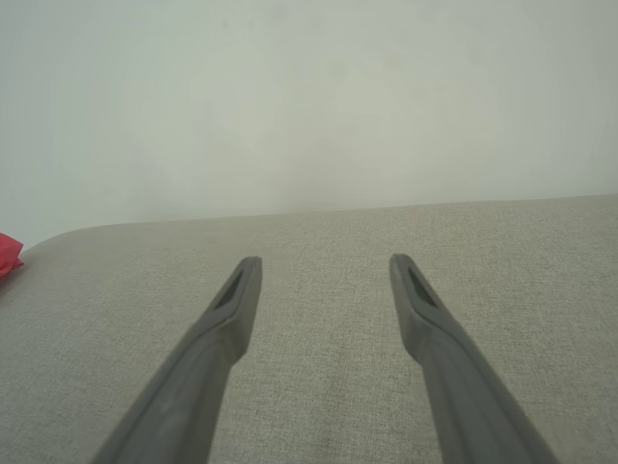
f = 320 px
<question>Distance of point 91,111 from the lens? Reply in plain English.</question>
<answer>Along the camera's viewing axis, point 91,111 is 65.6 cm out.</answer>
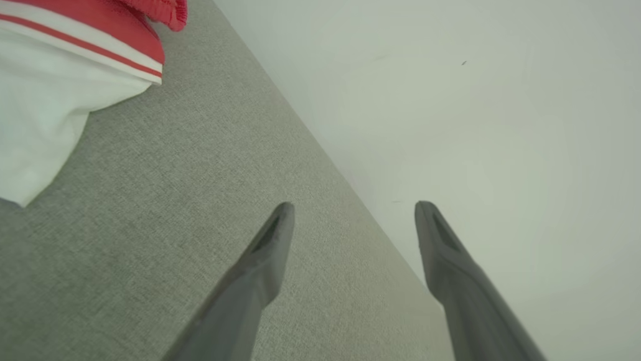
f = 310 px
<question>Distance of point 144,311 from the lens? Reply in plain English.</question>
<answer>Along the camera's viewing axis, point 144,311 is 16.4 cm out.</answer>
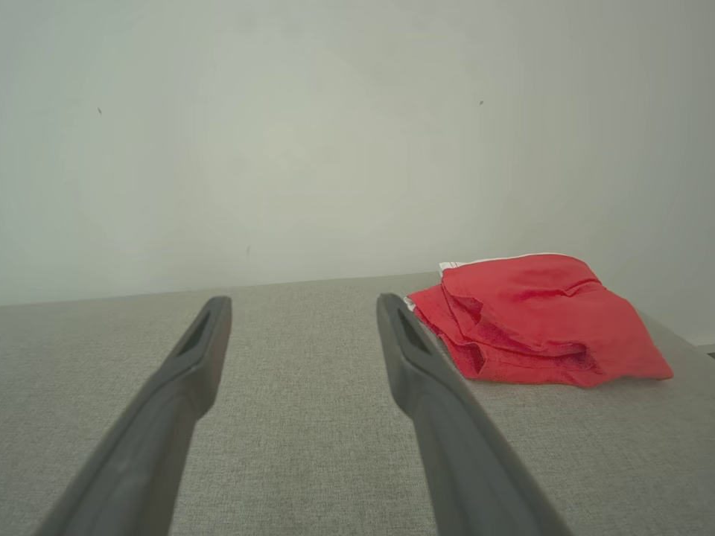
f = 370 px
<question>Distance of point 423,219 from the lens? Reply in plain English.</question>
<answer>Along the camera's viewing axis, point 423,219 is 63.3 cm out.</answer>
